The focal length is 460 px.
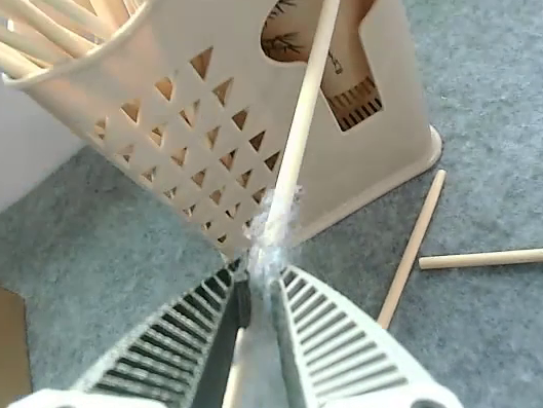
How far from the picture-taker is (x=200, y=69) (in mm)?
170

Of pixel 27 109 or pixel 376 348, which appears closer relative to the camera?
pixel 376 348

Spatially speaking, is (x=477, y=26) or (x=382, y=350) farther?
(x=477, y=26)

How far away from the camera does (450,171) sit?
0.820 feet

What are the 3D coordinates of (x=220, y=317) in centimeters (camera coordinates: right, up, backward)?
(-1.2, -2.6, -10.9)

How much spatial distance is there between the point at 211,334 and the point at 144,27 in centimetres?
10.2

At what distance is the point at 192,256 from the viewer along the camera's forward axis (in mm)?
293

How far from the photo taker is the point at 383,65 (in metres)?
0.199

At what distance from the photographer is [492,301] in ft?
0.678

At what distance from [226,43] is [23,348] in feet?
0.857

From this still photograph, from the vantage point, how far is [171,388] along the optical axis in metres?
0.086

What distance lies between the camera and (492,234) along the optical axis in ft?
0.731

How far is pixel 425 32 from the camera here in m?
0.314

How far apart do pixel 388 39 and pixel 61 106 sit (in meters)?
0.130

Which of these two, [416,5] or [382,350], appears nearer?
[382,350]

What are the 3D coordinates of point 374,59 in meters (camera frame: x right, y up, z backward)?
(0.043, 0.061, -0.196)

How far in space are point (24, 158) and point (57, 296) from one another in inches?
5.93

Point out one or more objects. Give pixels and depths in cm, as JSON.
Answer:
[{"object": "loose chopstick", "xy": [507, 255], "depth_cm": 21.0}]
